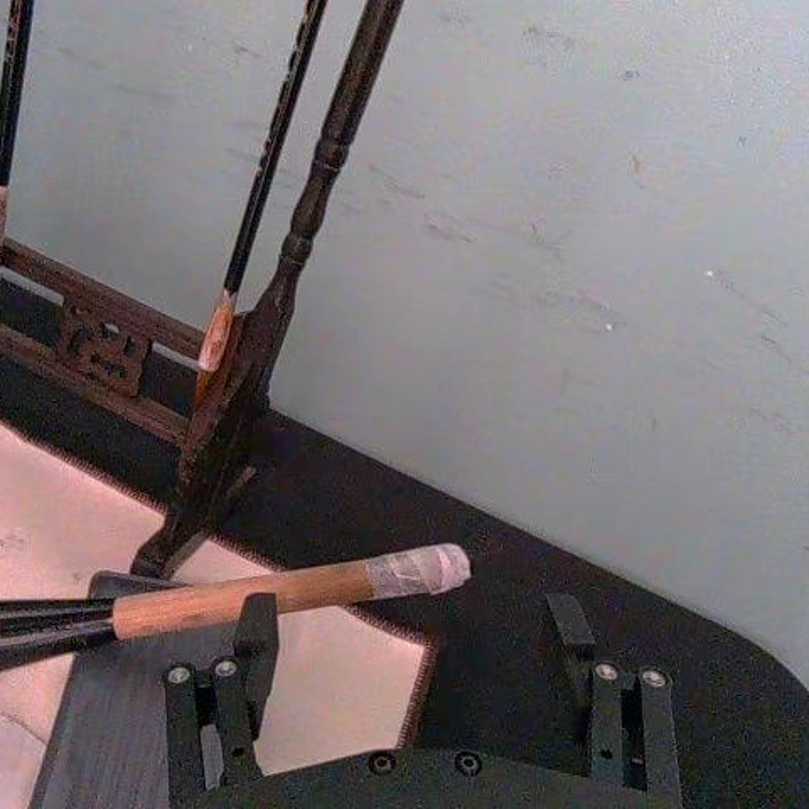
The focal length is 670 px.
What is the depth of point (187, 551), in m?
0.33
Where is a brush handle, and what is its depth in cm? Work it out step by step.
Location: (435, 568)
Opposite edges: (113, 616), (467, 564)
Apparent size = sqrt((467 - 113)**2 + (616 - 564)**2) = 358 px
Real size ~ 11.4 cm
Depth = focal length * real size / apparent size = 670 * 11.4 / 358 = 21.3 cm
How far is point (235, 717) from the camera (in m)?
0.13
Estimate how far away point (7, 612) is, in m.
0.22
